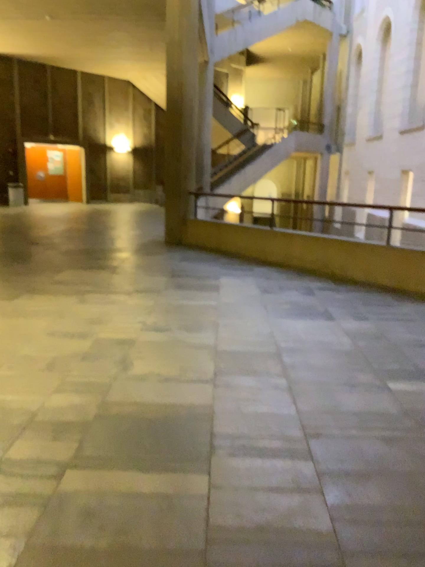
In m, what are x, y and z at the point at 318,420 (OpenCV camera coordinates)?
(0.55, 0.73, 2.43)

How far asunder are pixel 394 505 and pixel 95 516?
1.12 meters

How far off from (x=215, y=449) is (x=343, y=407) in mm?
829

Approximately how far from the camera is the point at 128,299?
180 inches

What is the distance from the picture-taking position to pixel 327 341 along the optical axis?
365 cm

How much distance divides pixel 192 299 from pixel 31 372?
201 centimetres

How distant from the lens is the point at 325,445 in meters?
2.21

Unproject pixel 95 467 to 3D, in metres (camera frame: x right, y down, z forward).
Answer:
(-0.49, 0.80, 2.00)

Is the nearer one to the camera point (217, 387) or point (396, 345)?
point (217, 387)

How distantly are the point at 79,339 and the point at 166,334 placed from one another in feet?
2.09

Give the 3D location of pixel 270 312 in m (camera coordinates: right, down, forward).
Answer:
(0.53, 0.32, 4.35)

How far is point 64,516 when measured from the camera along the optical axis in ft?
5.59

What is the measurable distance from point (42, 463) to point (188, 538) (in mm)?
759

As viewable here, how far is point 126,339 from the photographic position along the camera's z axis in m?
3.52

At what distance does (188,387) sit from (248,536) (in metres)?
1.18

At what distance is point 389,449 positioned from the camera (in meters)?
2.20

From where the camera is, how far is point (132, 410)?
8.15 ft

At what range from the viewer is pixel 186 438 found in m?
2.23

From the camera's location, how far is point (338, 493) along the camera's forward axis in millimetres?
1871
